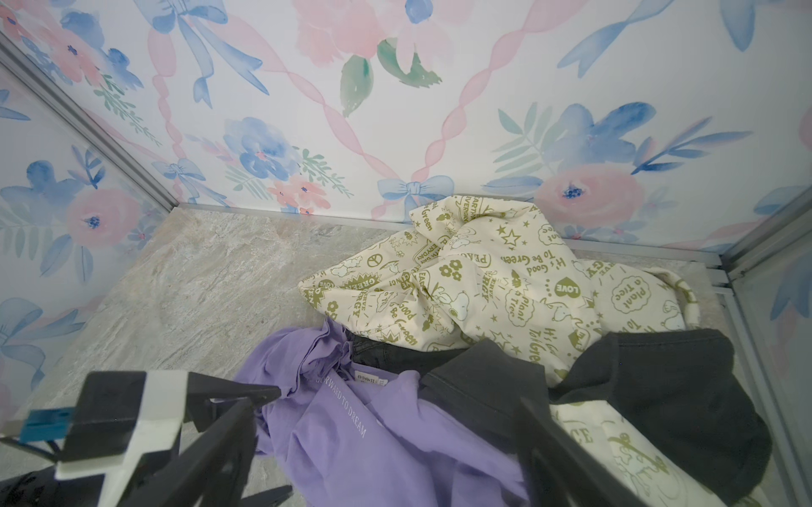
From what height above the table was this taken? about 449 mm
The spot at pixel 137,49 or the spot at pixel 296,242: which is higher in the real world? the spot at pixel 137,49
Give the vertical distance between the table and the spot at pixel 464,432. about 132 mm
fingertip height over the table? about 344 mm
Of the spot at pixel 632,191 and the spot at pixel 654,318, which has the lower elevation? the spot at pixel 654,318
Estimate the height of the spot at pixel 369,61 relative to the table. about 279 mm
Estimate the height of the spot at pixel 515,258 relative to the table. about 84 mm
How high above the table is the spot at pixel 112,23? about 357 mm
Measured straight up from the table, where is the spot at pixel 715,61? about 255 mm
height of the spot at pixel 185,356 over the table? about 0 mm
